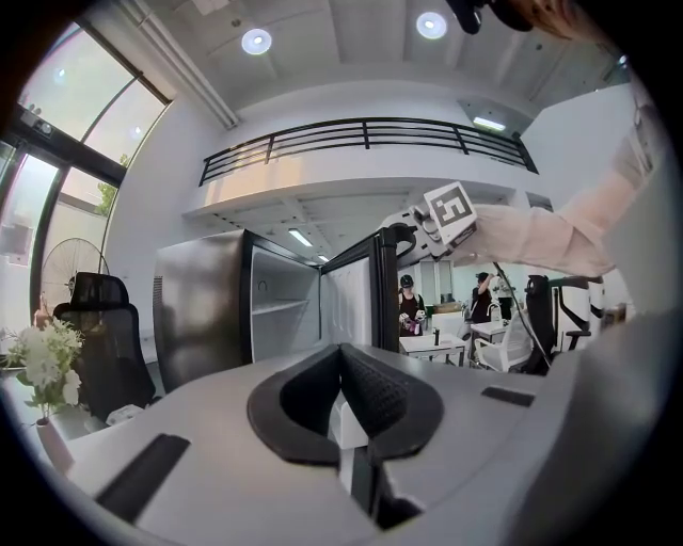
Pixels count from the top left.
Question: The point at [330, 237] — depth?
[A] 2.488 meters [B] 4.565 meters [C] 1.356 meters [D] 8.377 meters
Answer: B

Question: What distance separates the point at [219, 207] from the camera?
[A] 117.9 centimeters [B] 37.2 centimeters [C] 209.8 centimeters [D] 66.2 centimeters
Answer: C

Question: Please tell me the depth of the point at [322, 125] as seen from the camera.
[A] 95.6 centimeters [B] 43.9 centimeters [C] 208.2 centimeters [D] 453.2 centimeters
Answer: C

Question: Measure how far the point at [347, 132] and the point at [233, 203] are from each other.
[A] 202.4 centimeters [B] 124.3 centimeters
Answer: A

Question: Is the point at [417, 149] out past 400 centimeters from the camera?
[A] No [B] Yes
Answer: A

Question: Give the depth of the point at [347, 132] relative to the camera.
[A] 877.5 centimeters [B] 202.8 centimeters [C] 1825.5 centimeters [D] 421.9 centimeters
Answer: B

